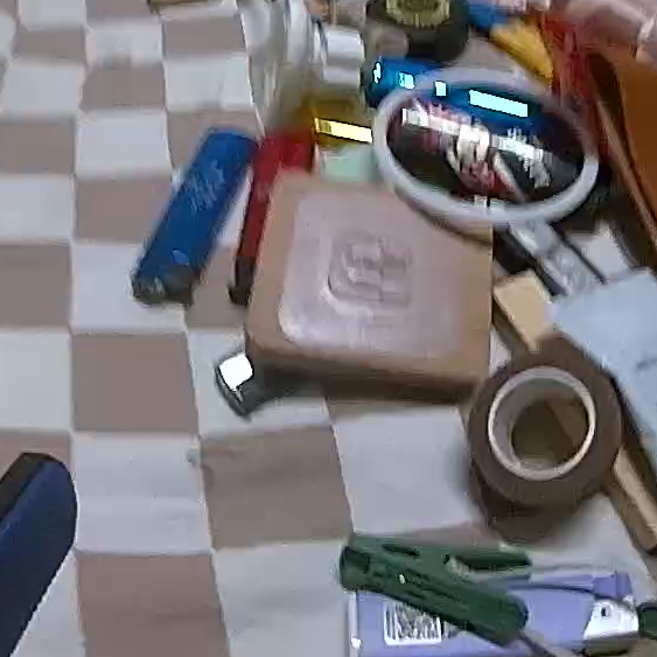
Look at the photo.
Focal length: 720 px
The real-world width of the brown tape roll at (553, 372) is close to 44 mm.
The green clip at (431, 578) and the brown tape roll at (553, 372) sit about 64 mm from each other.
